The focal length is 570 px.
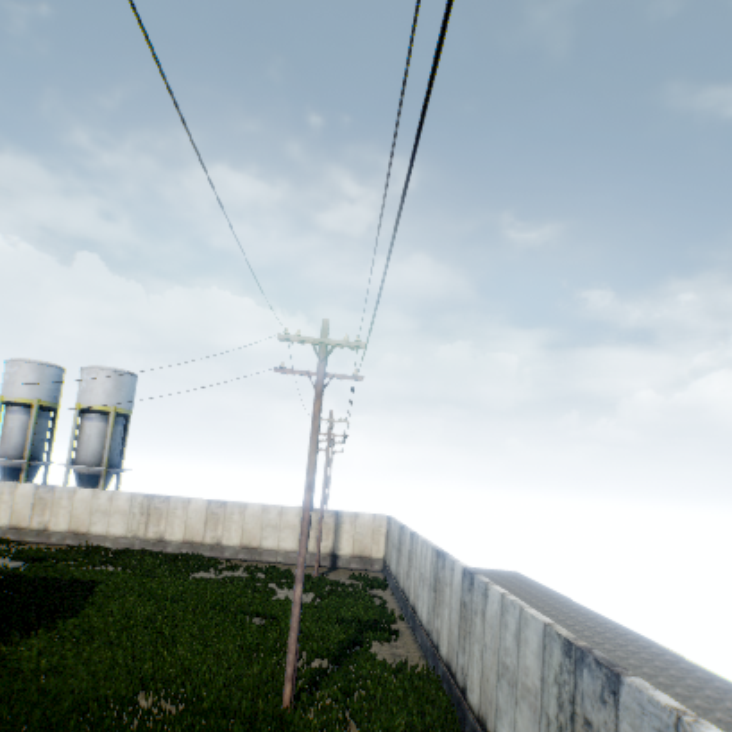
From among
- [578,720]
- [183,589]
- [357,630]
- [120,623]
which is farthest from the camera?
[183,589]

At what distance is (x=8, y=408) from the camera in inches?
1730

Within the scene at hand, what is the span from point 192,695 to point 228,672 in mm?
1365

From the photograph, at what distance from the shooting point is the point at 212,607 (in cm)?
2238

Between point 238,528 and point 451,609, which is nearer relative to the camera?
point 451,609

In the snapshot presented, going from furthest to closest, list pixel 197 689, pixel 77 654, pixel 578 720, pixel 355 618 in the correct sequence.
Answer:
1. pixel 355 618
2. pixel 77 654
3. pixel 197 689
4. pixel 578 720

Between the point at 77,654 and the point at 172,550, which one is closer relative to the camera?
the point at 77,654

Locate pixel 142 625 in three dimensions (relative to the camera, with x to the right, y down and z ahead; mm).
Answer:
(-7645, 8982, 19026)

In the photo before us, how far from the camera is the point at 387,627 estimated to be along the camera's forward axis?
22.8m

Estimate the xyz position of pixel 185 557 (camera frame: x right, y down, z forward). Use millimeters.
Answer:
(-11139, 12016, 34619)

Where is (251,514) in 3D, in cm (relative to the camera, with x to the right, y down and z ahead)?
(-751, 998, 3706)

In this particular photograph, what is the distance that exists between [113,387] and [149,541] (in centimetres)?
1359

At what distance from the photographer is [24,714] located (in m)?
11.6

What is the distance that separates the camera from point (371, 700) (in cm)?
1402

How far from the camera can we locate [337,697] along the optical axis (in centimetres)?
1427

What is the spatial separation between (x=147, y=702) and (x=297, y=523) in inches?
949

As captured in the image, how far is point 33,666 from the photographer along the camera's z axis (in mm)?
14401

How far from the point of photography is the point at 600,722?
687cm

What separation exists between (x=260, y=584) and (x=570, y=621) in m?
15.8

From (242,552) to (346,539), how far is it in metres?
6.79

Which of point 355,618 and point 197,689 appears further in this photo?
point 355,618

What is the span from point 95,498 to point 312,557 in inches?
574

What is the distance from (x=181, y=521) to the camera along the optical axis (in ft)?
120
